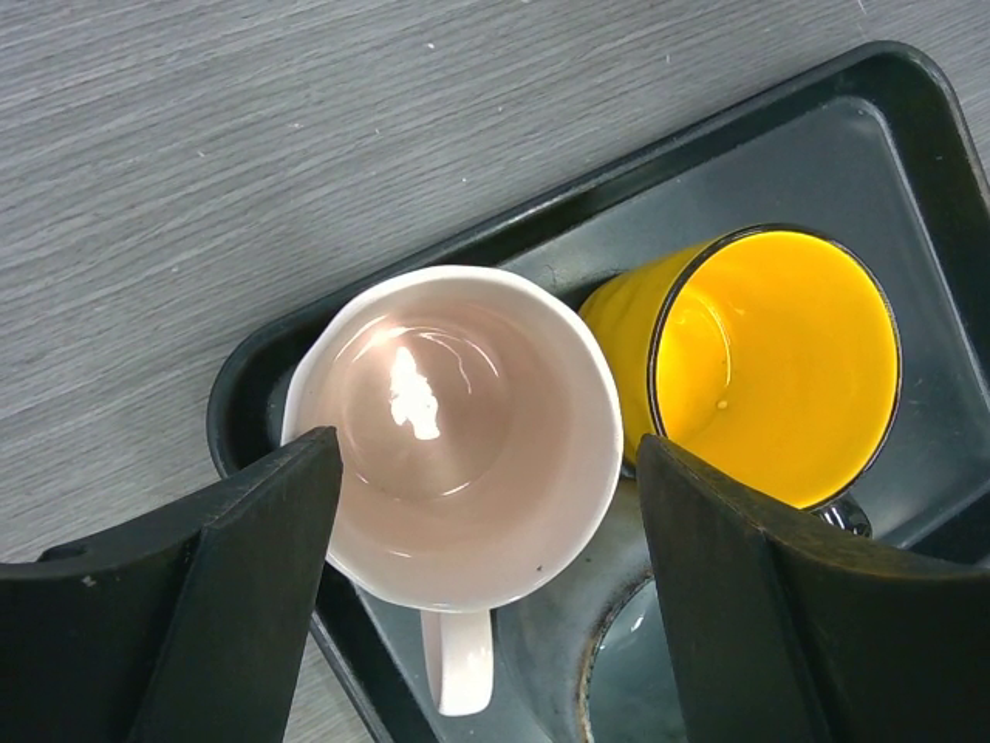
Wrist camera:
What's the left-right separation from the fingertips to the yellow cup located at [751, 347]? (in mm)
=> right by 107 millimeters
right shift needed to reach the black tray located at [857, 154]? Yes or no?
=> yes
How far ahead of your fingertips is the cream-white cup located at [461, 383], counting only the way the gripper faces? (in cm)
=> 5.4 centimeters
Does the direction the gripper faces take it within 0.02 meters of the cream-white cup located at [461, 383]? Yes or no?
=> no
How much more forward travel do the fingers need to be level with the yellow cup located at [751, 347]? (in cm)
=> 8.4 centimeters
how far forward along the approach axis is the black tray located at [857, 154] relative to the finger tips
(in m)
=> 0.178 meters
